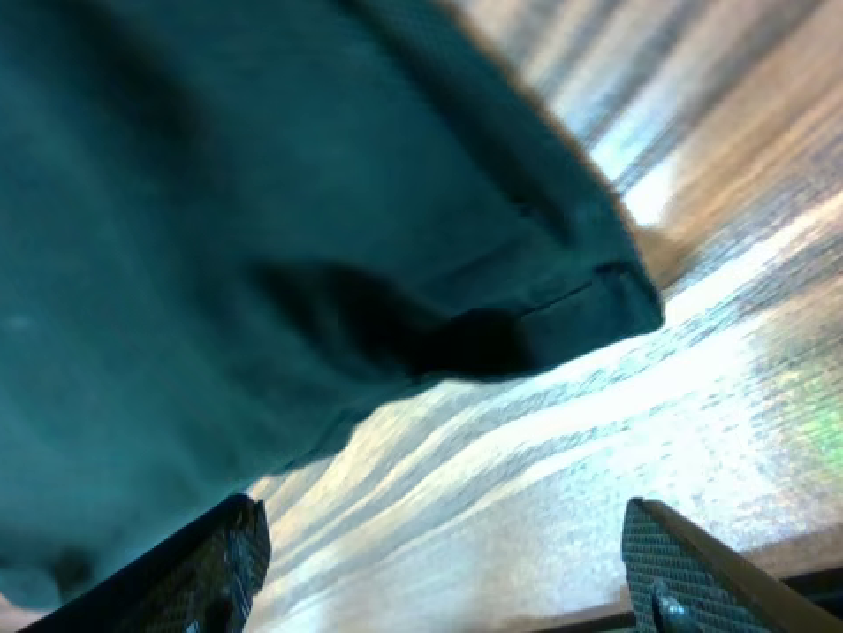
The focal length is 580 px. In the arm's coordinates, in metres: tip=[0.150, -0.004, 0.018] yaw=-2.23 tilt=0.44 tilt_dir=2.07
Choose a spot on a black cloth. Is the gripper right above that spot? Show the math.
Black cloth: pixel (248, 220)
Going straight down, the gripper lands at: (474, 375)
Gap right in the image ≈ -0.040 m
Gap up in the image ≈ 0.032 m
Image right, in the arm's axes = (cos(yaw), sin(yaw)) = (cos(-2.23), sin(-2.23)) = (-0.612, -0.790)
Image up, in the arm's axes = (-sin(yaw), cos(yaw)) = (0.790, -0.612)
Move = gap right × image right + gap up × image up = -0.040 × (-0.612, -0.790) + 0.032 × (0.790, -0.612) = (0.050, 0.012) m
Goal = tip + move = (0.150, -0.004) + (0.050, 0.012) = (0.200, 0.008) m
Length of the move = √(0.050² + 0.012²) = 0.051 m
Lined up (within 0.02 m)? 0.051 ≥ 0.02, so no
